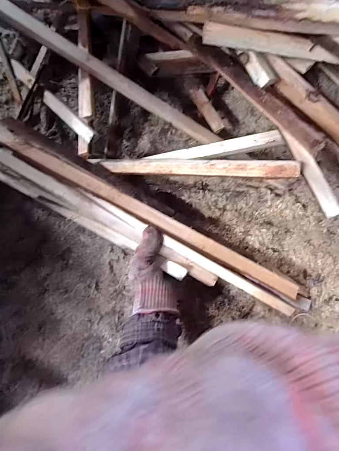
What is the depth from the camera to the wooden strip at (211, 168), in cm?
35.2
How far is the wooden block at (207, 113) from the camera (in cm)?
38.0
